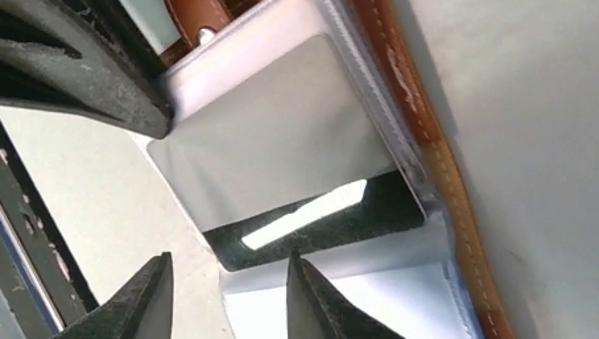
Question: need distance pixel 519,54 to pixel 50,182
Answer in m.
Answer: 0.250 metres

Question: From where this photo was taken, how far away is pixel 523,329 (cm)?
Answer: 14.3 centimetres

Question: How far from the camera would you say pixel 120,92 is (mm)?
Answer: 167 millimetres

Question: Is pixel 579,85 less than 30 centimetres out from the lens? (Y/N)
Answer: Y

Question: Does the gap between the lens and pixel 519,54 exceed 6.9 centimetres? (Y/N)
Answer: Y

